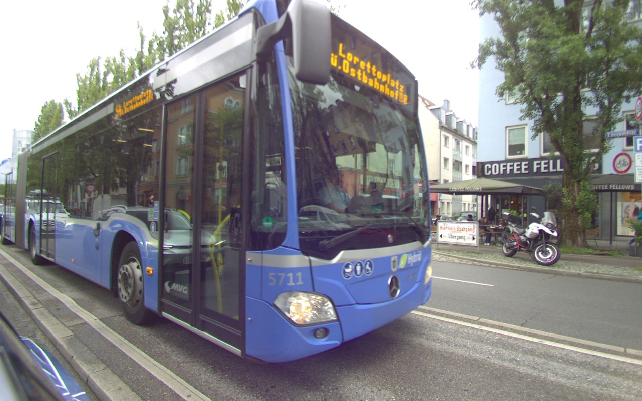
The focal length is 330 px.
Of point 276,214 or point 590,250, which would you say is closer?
point 276,214

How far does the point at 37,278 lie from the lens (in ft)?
20.8

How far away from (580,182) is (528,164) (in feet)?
21.9

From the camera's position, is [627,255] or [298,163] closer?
[298,163]

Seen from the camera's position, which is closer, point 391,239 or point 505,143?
point 391,239

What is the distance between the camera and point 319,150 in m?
5.08

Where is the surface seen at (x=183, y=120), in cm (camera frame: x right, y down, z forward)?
(-119, -69, 299)

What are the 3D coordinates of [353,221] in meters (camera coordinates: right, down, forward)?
(0.34, 0.20, 3.02)

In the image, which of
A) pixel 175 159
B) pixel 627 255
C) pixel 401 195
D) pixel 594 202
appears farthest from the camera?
pixel 594 202

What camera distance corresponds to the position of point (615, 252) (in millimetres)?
11142

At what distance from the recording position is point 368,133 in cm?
392

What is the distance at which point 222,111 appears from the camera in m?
2.65

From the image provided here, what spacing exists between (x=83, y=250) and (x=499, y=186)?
46.0 ft

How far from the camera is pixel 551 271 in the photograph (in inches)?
330

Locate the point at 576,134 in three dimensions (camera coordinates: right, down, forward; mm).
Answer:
(9755, -2363, 12485)

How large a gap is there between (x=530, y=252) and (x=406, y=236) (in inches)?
294

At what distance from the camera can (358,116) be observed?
12.0ft

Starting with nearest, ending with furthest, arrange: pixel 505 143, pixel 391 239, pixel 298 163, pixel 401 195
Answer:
pixel 391 239
pixel 401 195
pixel 298 163
pixel 505 143

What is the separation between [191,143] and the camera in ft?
20.7

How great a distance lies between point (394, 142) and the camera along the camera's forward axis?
4.04 meters

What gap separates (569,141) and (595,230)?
426 cm

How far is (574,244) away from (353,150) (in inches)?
471

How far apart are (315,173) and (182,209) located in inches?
77.8
